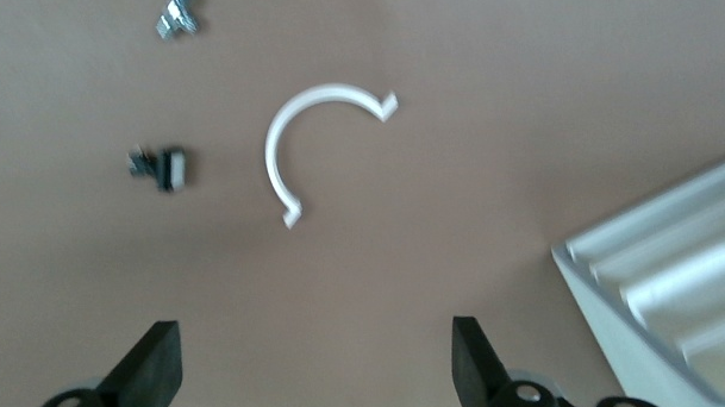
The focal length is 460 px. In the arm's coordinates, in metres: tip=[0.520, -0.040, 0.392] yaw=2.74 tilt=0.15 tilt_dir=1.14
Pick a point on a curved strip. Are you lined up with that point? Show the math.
Curved strip: at (332, 92)
Where the gripper would land: (340, 128)
Gap right in the image ≈ -0.008 m
Gap up in the image ≈ 0.043 m
Image right, in the arm's axes = (cos(yaw), sin(yaw)) = (cos(2.74), sin(2.74)) = (-0.920, 0.391)
Image up, in the arm's axes = (-sin(yaw), cos(yaw)) = (-0.391, -0.920)
Move = gap right × image right + gap up × image up = -0.008 × (-0.920, 0.391) + 0.043 × (-0.391, -0.920) = (-0.009, -0.043) m
Target = tip + move = (0.520, -0.040) + (-0.009, -0.043) = (0.511, -0.083) m
Length of the move = √((-0.009)² + (-0.043)²) = 0.044 m
Lined up (within 0.02 m)? 0.044 ≥ 0.02, so no
